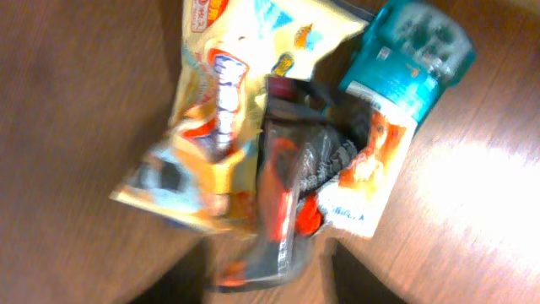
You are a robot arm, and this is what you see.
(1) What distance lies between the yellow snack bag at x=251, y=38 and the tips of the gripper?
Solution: Around 13.9 cm, I'd say.
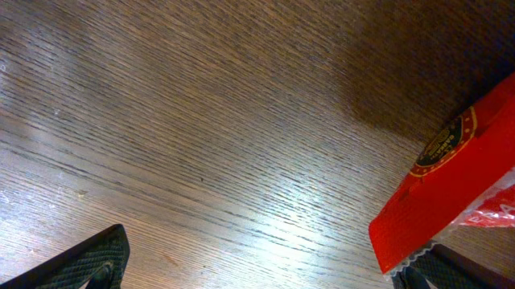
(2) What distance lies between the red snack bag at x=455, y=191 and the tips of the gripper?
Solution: Around 6.4 cm, I'd say.
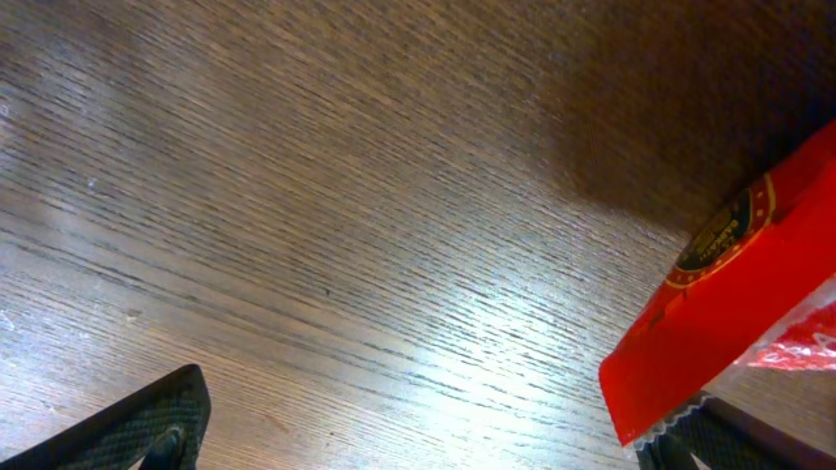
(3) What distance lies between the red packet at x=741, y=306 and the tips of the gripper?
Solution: Around 6.5 cm, I'd say.
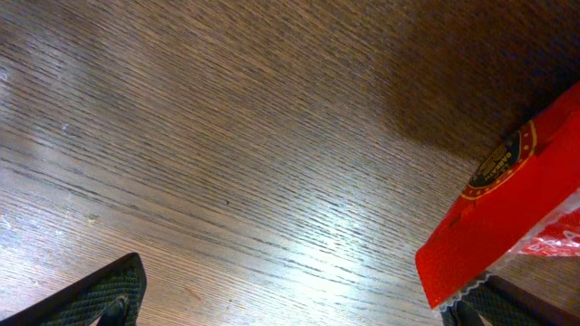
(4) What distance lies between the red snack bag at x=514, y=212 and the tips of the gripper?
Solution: Around 6.4 cm, I'd say.
